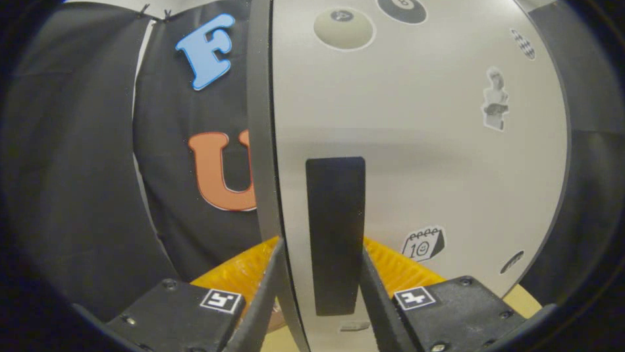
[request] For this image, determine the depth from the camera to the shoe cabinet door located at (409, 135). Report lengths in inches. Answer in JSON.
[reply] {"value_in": 5.6}
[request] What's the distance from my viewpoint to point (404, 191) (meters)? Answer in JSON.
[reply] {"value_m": 0.150}
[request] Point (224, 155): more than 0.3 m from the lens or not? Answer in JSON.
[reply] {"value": true}
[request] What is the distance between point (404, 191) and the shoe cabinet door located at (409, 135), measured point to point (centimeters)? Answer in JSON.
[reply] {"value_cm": 4.8}
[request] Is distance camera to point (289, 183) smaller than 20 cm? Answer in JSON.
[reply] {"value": true}
